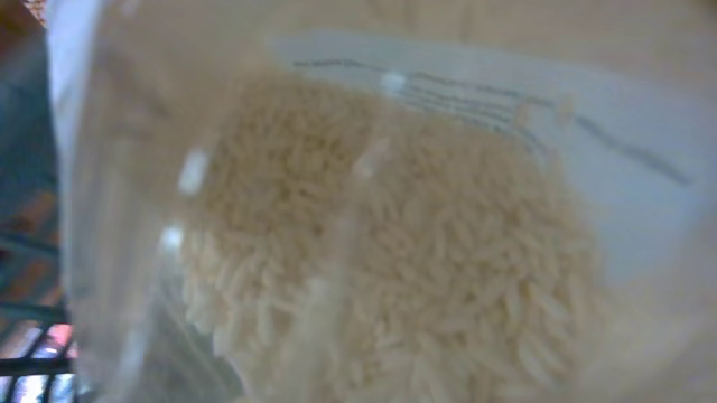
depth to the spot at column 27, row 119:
52.4 cm.
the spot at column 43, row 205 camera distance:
46.6 cm.
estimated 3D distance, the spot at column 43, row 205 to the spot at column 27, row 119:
15.5 cm.
